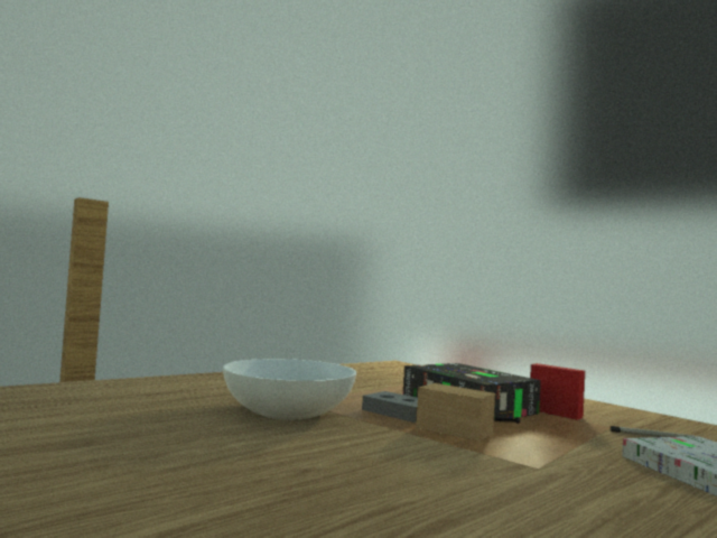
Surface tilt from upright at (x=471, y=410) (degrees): 0
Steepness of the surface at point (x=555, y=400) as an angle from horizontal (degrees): 90
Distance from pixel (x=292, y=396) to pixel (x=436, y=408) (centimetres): 19.7
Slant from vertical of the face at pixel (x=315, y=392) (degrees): 18
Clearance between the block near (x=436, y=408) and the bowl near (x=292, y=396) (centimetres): 9.3
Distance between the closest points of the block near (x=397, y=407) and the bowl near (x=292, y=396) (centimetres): 3.3
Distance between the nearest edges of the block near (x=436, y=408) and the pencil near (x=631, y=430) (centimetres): 19.6
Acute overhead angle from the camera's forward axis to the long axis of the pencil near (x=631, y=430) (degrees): 76
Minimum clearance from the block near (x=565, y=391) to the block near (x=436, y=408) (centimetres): 20.1
